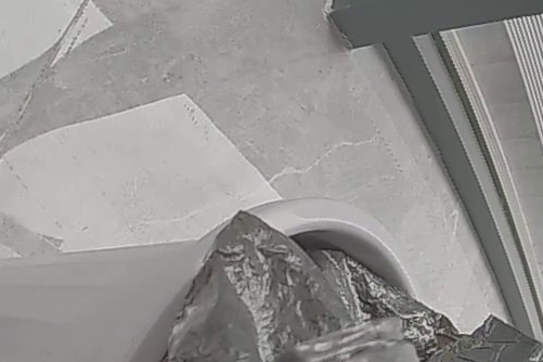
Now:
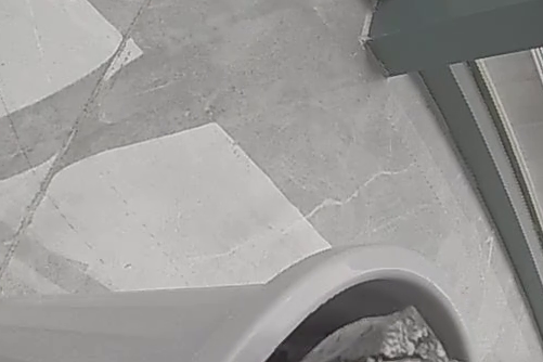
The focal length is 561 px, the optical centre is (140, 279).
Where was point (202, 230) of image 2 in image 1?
[159, 195]
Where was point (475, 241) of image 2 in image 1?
[439, 213]
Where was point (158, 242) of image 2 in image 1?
[115, 205]
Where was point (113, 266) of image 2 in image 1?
[69, 228]
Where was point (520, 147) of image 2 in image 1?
[486, 122]
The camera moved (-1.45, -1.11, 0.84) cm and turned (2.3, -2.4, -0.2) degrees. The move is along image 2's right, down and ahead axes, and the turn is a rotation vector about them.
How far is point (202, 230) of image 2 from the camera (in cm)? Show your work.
Same point in image 1: (159, 195)
Lens distortion: small
Corrected for the turn = (159, 195) rotated by (-2.3, 2.4, 0.2) degrees = (183, 218)
Shift in x = 183 - 202 = -19 px
Pixels from centre = 183 - 140 = 43 px
Depth = (focal length · move right - pixels from centre · move ahead) / shift = (561 · (-1.45) - 43 · 0.84) / (-19) = (-813.45 - 36.12) / (-19) = -849.57 / (-19) = 44.7 cm
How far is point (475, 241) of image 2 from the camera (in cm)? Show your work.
Same point in image 1: (439, 213)
Lens distortion: too large to triangulate
Estimated depth ≈ 85.3 cm
